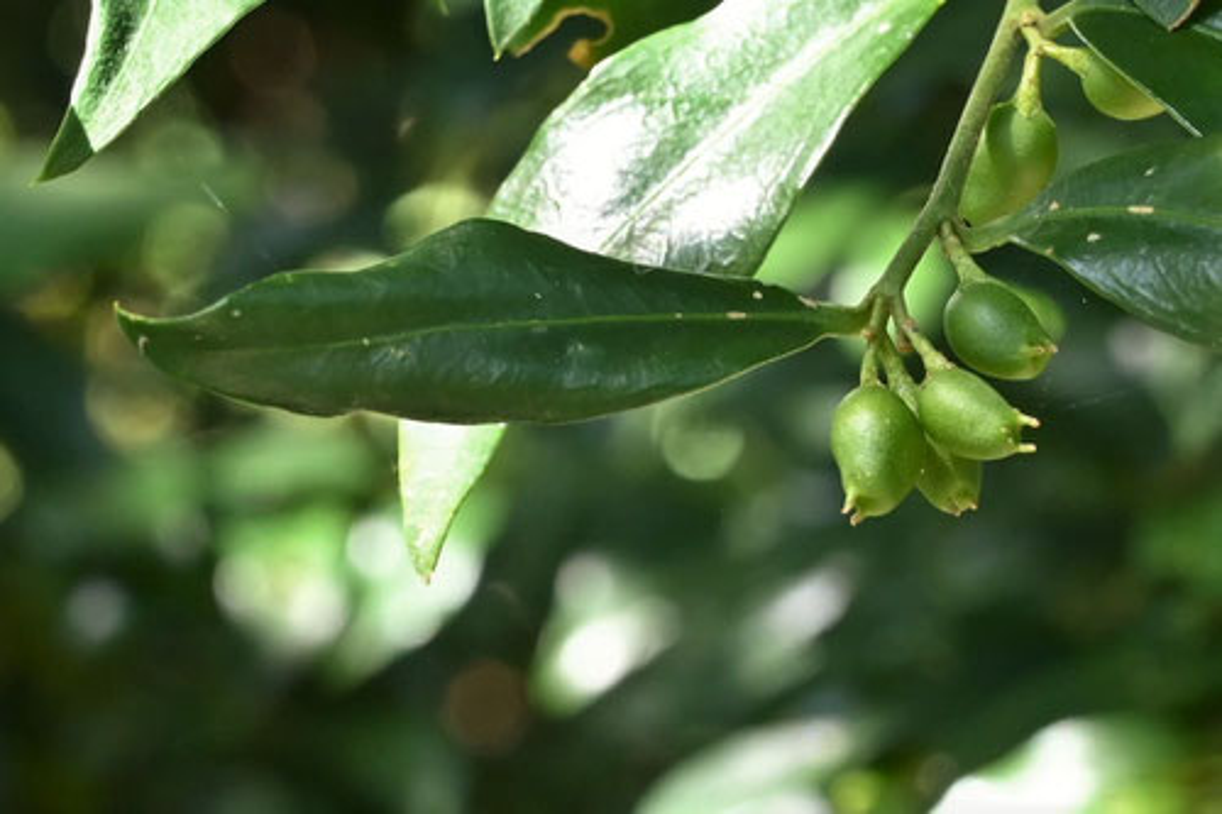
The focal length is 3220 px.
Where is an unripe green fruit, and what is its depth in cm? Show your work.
Position in the image: (876, 451)
Opposite edges: (876, 385), (876, 514)
Apparent size = 514 - 385 = 129 px
Physical size ~ 1.0 cm
Distance = focal length * physical size / apparent size = 3220 * 1.0 / 129 = 25.0 cm
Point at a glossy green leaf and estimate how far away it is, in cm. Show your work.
Position in the image: (480, 331)
Opposite edges: (135, 338), (854, 323)
Apparent size = sqrt((854 - 135)**2 + (338 - 323)**2) = 719 px
Physical size ~ 5.5 cm
Distance = focal length * physical size / apparent size = 3220 * 5.5 / 719 = 24.6 cm
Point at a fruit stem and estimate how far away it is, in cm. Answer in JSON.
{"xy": [898, 372], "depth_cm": 25.7}
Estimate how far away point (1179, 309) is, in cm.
24.9
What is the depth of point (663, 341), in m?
0.251
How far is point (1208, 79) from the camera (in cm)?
25.4
